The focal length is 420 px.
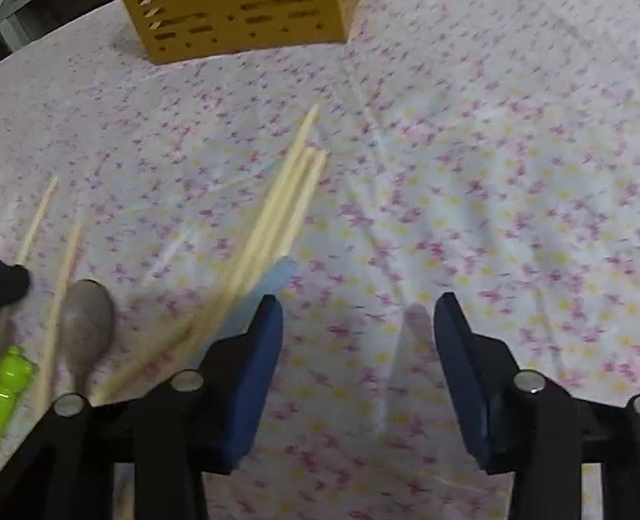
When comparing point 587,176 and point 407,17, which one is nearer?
point 587,176

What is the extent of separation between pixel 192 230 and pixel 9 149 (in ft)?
0.758

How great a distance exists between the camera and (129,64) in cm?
28.1

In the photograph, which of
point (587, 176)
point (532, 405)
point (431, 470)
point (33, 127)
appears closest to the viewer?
point (532, 405)

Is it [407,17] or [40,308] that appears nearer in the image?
[40,308]

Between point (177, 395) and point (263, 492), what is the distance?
7.1 cm

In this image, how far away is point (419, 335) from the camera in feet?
0.458

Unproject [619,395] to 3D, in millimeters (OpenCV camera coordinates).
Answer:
(99, 51, 109)

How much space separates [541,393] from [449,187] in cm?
11.0

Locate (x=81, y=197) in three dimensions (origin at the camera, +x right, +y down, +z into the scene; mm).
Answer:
(-142, -31, 214)

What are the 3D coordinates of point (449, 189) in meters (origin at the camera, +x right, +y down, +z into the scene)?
(0.054, -0.028, 0.164)

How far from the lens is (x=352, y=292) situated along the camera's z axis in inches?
6.02

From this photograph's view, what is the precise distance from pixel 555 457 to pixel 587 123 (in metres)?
0.169

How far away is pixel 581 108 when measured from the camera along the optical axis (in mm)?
166

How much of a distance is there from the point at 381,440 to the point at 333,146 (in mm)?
130

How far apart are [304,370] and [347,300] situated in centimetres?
3.0

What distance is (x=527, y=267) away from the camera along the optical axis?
141mm

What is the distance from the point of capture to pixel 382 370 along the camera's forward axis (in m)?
0.137

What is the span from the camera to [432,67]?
0.660 feet

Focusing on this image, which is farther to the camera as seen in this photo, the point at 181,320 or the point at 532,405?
the point at 181,320

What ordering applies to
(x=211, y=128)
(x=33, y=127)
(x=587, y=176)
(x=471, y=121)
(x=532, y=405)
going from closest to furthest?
(x=532, y=405) → (x=587, y=176) → (x=471, y=121) → (x=211, y=128) → (x=33, y=127)

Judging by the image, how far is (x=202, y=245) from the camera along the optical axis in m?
0.179

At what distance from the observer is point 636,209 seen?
0.450 ft
